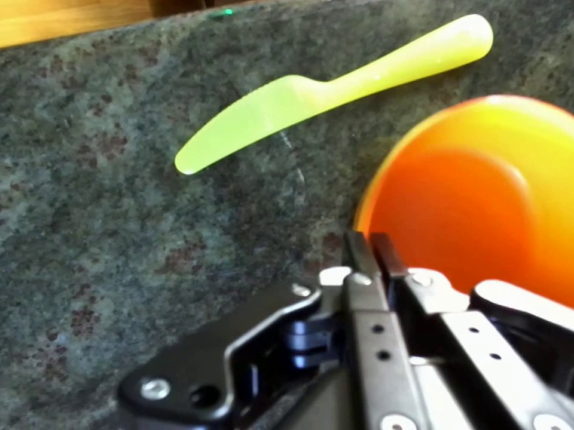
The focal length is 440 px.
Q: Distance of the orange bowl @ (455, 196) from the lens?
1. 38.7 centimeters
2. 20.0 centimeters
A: 2
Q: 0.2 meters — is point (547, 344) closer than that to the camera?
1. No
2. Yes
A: 2
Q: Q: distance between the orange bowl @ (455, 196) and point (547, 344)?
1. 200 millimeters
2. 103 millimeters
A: 2
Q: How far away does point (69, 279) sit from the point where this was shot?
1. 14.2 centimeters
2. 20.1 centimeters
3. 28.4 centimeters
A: 2
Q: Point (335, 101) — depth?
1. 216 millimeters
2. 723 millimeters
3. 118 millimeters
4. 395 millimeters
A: 1
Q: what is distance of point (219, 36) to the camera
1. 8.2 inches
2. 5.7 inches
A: 1
